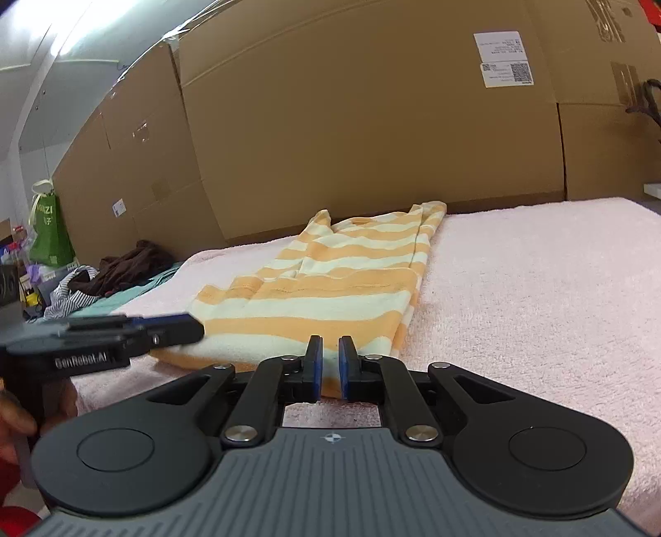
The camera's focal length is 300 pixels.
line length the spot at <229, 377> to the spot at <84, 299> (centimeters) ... 75.4
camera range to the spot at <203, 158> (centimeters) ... 55.9
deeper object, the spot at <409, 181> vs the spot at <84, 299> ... spot at <84, 299>
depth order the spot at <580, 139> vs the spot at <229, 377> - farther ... spot at <580, 139>
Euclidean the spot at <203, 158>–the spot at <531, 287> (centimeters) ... 59.6
